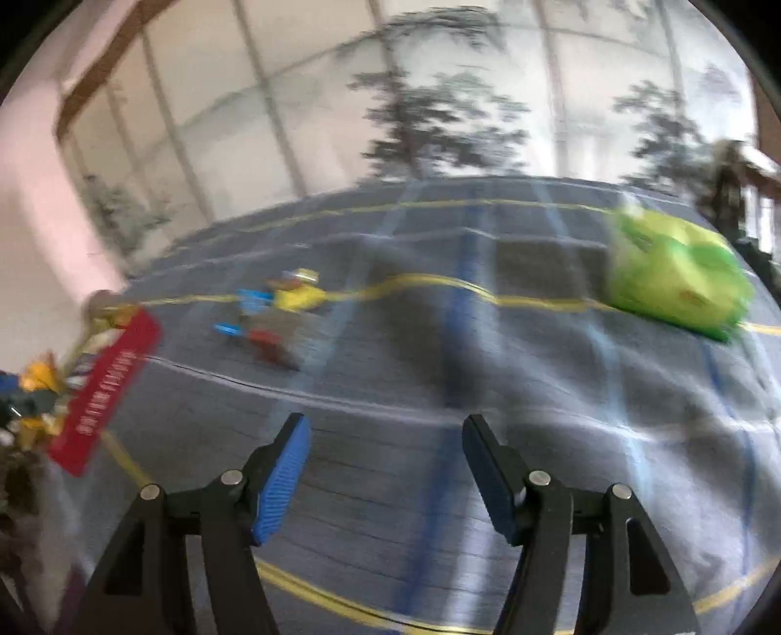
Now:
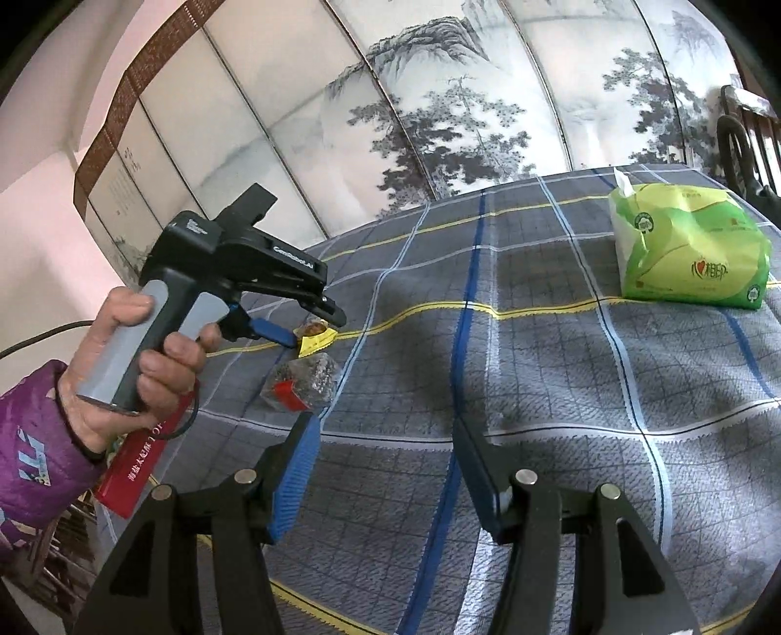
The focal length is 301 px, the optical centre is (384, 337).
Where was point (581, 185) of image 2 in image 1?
[574, 193]
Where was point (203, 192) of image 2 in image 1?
[185, 134]
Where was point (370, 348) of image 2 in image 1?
[357, 311]
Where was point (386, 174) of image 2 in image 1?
[377, 143]
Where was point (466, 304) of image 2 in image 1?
[462, 283]
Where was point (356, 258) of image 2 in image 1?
[340, 220]
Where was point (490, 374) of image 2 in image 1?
[483, 354]
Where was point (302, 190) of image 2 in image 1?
[286, 145]
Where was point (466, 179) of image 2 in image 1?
[453, 163]
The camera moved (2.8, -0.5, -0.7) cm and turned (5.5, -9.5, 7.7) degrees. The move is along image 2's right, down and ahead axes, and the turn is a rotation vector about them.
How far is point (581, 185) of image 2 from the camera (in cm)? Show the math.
In image 1: (574, 193)
Lens distortion: too large to triangulate
Depth by eye ≈ 32.5 cm
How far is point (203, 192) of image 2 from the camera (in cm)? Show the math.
In image 1: (185, 134)
Lens distortion: too large to triangulate
Depth by eye ≈ 107.4 cm
